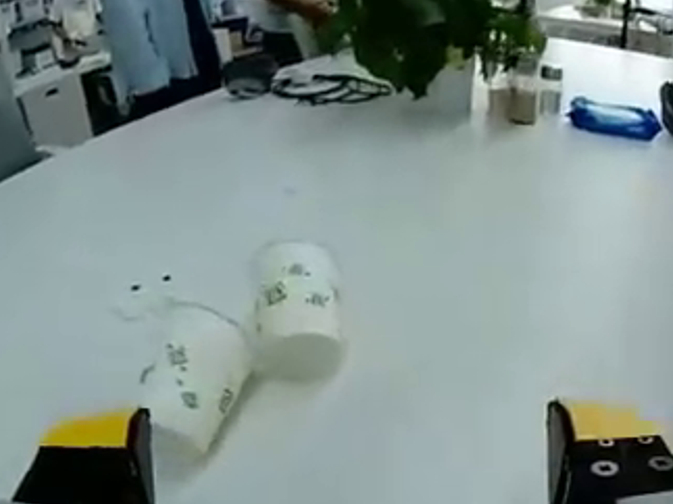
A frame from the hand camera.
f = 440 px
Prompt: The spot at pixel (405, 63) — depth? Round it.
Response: approx. 67 cm

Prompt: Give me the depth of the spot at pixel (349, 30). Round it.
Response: approx. 69 cm

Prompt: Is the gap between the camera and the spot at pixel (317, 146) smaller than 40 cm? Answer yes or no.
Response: no

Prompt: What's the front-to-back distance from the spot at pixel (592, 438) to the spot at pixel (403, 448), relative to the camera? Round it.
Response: approx. 17 cm

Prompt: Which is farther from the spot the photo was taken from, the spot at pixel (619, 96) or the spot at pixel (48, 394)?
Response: the spot at pixel (619, 96)

